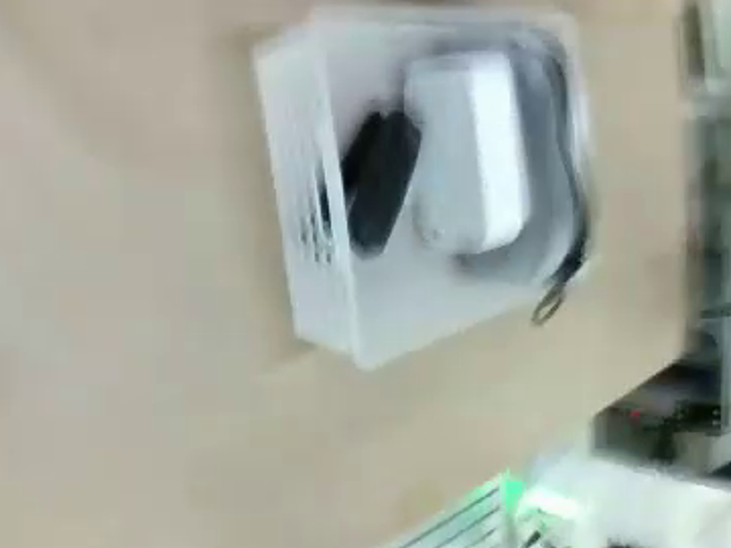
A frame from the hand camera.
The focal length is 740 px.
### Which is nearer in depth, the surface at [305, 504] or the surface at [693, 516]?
The surface at [305, 504] is closer to the camera.

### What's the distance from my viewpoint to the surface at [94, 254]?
40.1 cm.

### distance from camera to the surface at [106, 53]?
The depth is 39.8 cm.

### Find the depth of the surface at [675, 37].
About 94.0 cm.

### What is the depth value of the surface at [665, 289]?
I'd estimate 94.9 cm.

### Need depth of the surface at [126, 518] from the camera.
Around 42.2 cm.

